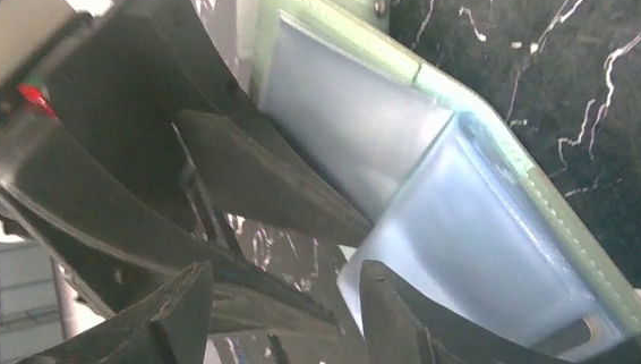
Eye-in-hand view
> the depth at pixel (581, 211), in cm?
around 12.4cm
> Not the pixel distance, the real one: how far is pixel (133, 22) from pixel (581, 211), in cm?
around 14.1cm
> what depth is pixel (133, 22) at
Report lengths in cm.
around 15.6cm
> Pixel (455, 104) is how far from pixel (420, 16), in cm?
around 3.9cm
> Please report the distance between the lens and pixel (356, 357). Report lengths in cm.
around 23.0cm
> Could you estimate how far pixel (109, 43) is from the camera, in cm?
around 15.3cm
